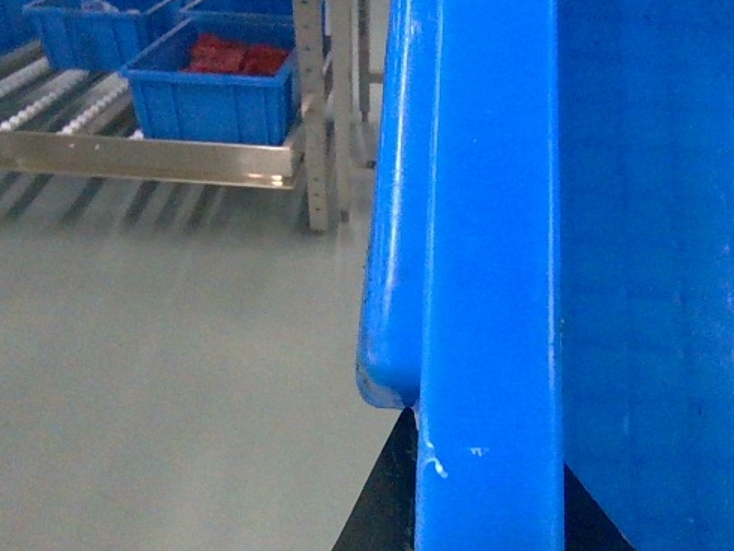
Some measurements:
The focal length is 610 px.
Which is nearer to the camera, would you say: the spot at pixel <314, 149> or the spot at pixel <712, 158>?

The spot at pixel <712, 158>

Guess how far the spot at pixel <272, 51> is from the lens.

Around 1699 millimetres

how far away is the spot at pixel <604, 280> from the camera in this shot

Around 232 millimetres

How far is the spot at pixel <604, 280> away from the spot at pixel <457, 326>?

Around 185 millimetres

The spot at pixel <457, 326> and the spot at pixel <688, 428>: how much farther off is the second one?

Around 146 millimetres

